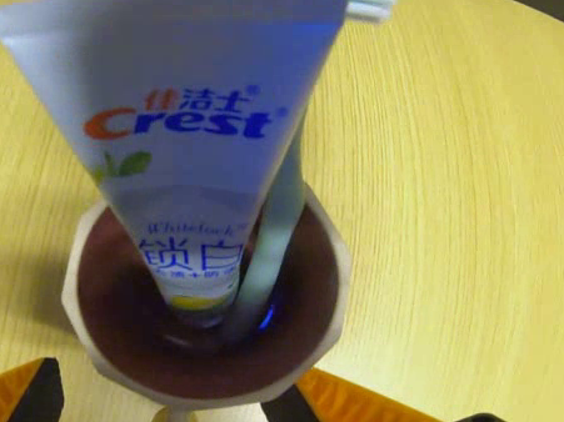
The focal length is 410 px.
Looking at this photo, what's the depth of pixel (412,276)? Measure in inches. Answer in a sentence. The distance between the lens and pixel (412,276) is 8.5 in.
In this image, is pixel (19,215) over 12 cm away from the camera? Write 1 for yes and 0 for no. 1
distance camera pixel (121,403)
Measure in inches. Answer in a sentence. From where the picture was taken, pixel (121,403) is about 6.9 in away.
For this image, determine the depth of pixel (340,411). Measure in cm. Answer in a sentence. The camera sees pixel (340,411) at a depth of 10.8 cm.
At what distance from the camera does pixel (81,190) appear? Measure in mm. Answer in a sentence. From the viewpoint of this photo, pixel (81,190) is 193 mm away.
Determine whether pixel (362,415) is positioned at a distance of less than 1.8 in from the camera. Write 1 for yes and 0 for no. 0
